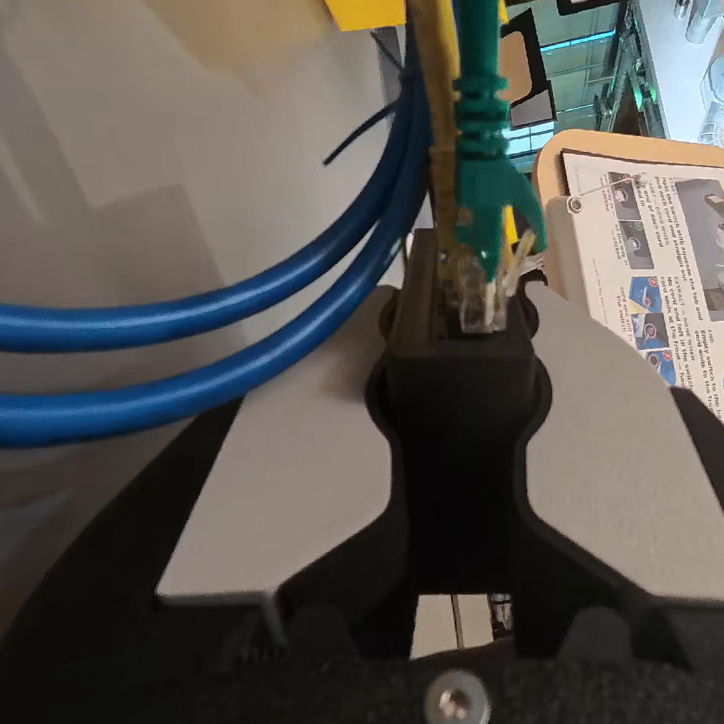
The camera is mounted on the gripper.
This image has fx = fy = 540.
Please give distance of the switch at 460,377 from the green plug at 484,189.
Best guess: 2.9 cm.
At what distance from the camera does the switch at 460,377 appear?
Roughly 8.4 cm.
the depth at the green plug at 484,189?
It's roughly 7.7 cm from the lens.
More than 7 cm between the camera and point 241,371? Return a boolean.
True
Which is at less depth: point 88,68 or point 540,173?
Going with point 88,68.
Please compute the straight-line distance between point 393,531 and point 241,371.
Close to 3.3 cm.
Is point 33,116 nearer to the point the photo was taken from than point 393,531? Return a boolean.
False
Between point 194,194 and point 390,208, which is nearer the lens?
Point 390,208 is closest.
